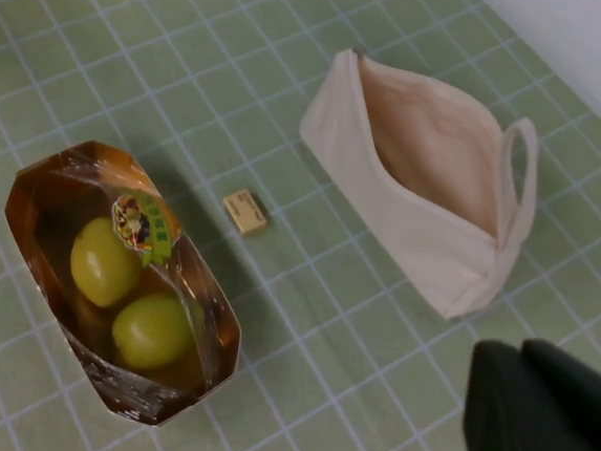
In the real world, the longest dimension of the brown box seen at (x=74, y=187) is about 7.9 in.
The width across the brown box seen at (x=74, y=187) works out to 4.0 in.
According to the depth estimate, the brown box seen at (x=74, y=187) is 18.7 in from the camera.
